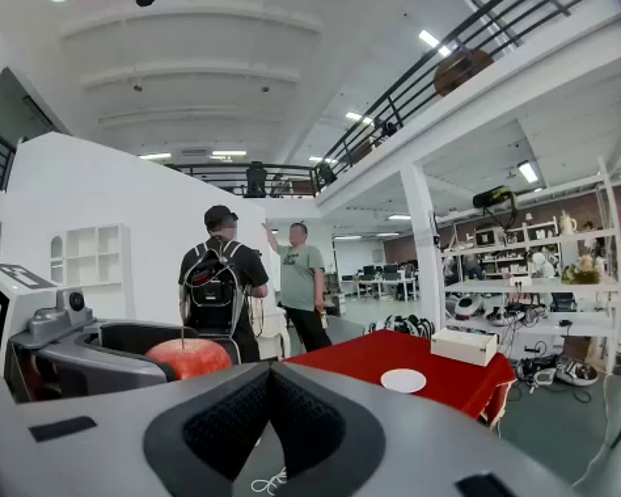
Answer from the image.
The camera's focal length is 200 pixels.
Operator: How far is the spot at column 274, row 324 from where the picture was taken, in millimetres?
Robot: Somewhere near 2024 mm.
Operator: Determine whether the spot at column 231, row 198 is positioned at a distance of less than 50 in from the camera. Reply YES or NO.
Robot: NO.
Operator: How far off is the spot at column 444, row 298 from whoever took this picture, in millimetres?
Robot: Somewhere near 2373 mm.
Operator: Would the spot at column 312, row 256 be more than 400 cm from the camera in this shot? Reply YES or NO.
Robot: NO.
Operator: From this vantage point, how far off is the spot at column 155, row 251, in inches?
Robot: The depth is 76.0 in.
